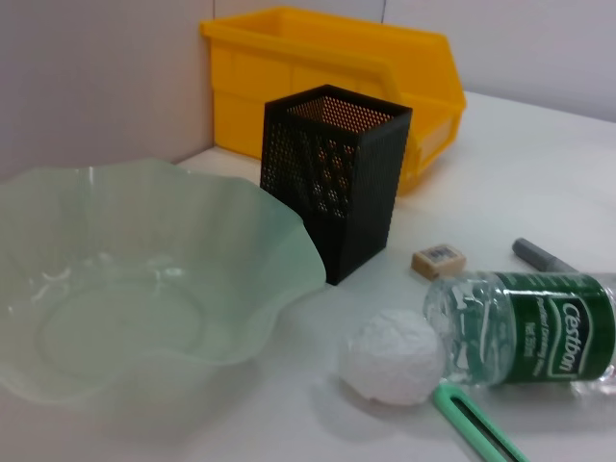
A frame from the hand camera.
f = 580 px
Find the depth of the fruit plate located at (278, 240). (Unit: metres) 0.356 metres
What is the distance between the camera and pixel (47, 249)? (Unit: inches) 14.6 inches
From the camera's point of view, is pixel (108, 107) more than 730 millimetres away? no
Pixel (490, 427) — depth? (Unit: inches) 11.1 inches
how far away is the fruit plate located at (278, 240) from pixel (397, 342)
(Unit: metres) 0.102 metres
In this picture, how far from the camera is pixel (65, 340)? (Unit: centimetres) 32.8 centimetres
